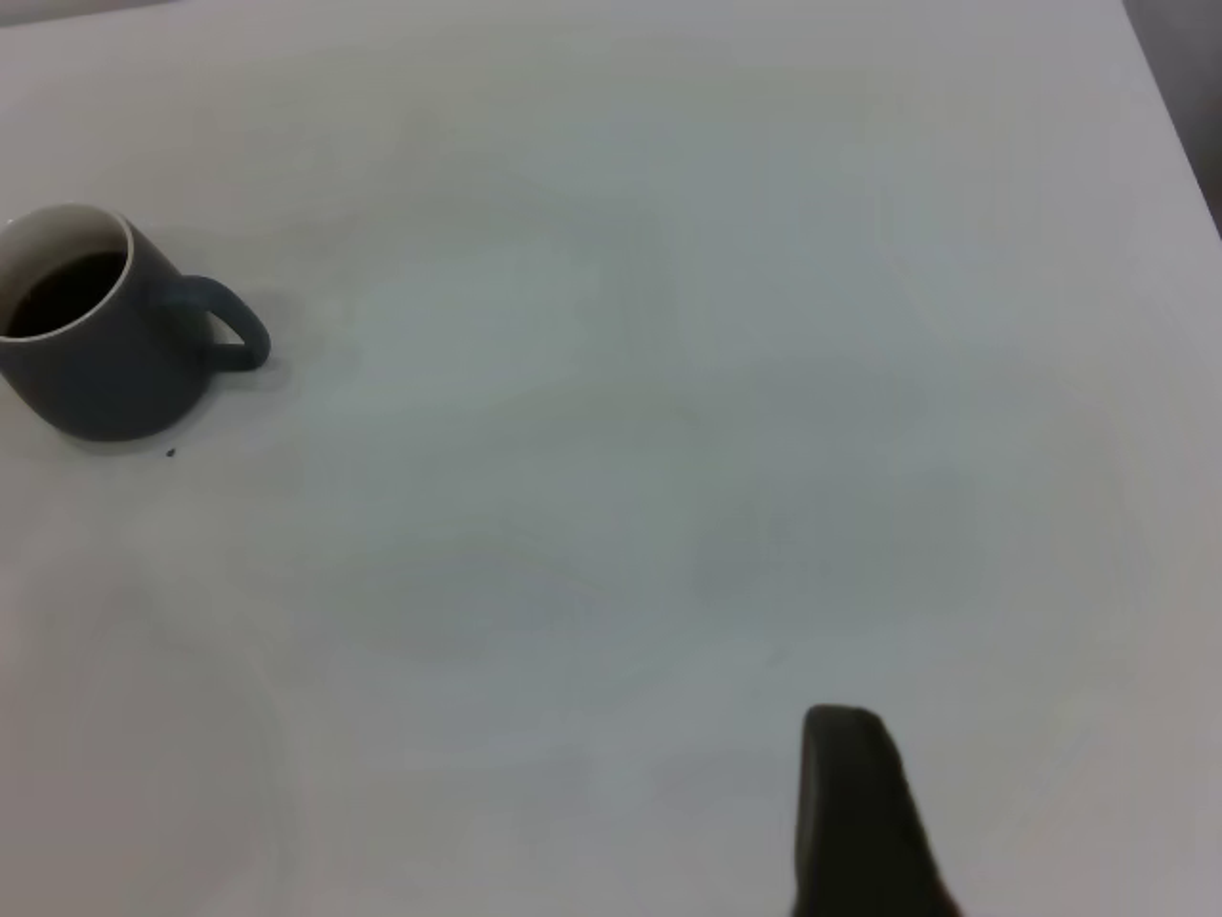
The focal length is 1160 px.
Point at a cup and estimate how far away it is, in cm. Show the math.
Location: (96, 373)
Endpoints: (48, 422), (162, 253)
Size in pixels = √((162 - 48)² + (422 - 253)²) = 204 px
True size ≈ 9.6 cm
Depth = focal length · true size / size in pixels = 1160 · 9.6 / 204 = 54.6 cm
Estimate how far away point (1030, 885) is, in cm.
43.8
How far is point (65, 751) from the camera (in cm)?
49.6
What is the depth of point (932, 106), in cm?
63.7
